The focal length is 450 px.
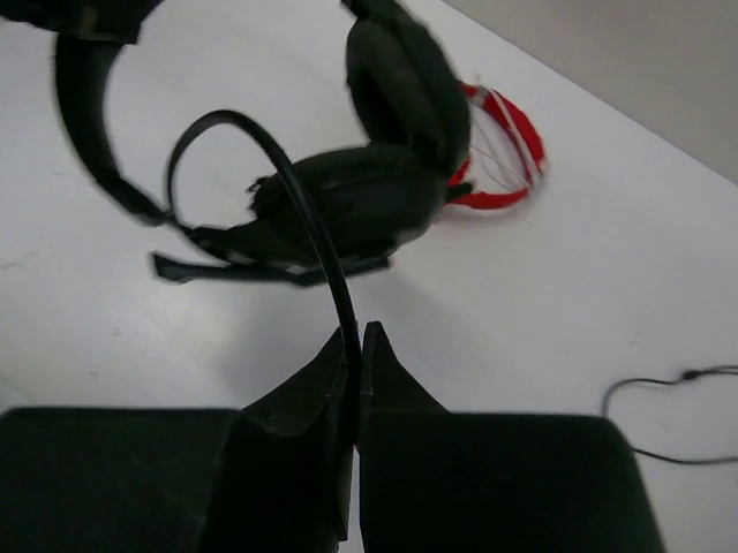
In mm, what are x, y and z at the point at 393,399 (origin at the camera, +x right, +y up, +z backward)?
(3, -23, -82)

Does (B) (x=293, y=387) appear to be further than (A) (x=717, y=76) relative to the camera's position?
No

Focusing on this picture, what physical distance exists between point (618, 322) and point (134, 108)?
1.933 feet

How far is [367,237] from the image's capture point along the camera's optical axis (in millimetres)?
207

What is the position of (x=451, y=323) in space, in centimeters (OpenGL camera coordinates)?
(7.3, -5.1, -46.1)

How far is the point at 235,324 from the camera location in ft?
1.410

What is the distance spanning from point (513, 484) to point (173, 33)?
0.670 metres

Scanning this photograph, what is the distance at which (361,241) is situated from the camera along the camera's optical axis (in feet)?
0.681

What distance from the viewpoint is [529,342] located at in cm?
46.5

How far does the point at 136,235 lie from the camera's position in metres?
0.450

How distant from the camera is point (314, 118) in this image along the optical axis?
0.538 m

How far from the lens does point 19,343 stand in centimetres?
39.6

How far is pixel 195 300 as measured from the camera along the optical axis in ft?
1.423

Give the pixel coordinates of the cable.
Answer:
(301,202)

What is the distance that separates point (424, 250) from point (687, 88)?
15.20 inches

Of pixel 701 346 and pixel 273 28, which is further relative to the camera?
pixel 273 28

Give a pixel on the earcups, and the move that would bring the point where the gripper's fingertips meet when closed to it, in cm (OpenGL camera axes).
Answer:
(346, 202), offset (-0.8, 5.0, -4.6)

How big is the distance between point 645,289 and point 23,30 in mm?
781

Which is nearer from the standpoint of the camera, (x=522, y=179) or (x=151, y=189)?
(x=151, y=189)
